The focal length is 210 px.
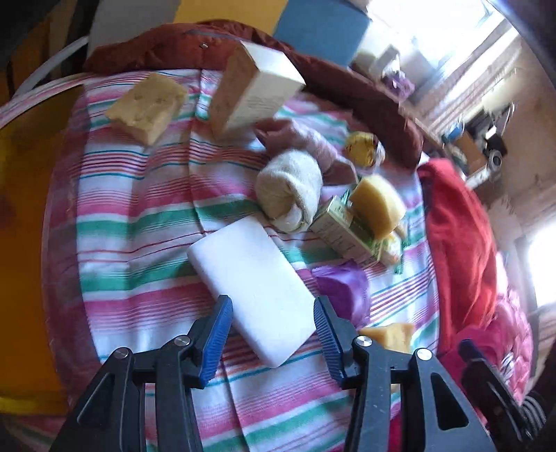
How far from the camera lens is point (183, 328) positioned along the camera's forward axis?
0.121 metres

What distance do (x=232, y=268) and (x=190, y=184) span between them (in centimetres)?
8.4

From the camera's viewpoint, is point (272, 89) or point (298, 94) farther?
point (298, 94)

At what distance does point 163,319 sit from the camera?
11.9cm

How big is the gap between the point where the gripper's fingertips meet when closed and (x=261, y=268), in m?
0.021

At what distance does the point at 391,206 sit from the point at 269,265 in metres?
0.128

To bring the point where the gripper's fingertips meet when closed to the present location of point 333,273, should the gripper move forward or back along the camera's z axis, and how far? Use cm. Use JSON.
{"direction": "forward", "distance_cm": 3.1}

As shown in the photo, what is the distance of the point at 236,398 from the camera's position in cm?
11.4

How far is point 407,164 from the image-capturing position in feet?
1.232

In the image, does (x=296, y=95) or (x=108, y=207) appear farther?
(x=296, y=95)

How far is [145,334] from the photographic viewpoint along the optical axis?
0.365ft

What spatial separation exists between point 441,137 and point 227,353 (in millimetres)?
1889

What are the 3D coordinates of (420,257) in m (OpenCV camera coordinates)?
(0.223, 0.021, 0.266)

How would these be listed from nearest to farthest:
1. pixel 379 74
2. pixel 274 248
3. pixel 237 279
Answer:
pixel 237 279
pixel 274 248
pixel 379 74

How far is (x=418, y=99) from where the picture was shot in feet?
3.205

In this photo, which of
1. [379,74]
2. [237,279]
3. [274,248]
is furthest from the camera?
[379,74]

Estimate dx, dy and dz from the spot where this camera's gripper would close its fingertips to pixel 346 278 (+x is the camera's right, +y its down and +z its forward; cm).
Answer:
(5.7, -0.7, 2.7)

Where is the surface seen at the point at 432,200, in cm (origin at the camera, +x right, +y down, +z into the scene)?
(30.7, -8.2, 32.3)

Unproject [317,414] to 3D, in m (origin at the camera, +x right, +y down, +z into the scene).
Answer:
(0.035, 0.137, 0.127)

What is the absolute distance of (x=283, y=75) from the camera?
132 mm

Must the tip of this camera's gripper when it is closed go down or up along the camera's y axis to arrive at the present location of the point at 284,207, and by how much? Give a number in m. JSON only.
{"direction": "up", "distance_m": 0.062}

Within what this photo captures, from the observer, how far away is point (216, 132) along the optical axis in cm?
18.9

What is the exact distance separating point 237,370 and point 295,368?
44 millimetres

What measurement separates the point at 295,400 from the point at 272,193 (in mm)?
158

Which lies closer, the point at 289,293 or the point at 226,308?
the point at 226,308

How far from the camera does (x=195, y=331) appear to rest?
83 millimetres

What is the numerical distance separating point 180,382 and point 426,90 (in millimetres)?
1767
